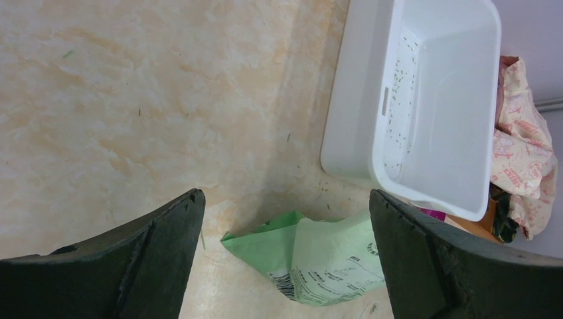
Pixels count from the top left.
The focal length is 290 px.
Input: Which is more close to camera, the spot at pixel [425, 268] or the spot at pixel [287, 107]?
Output: The spot at pixel [425, 268] is in front.
Input: Please tell me the depth of the spot at pixel [479, 102] as seen from the camera. Answer in centimetres. Round it.
Output: Somewhere near 55 cm.
Input: For this image, determine the depth of the spot at pixel [401, 43]. Answer in centimetres. Round it.
Output: Somewhere near 62 cm.
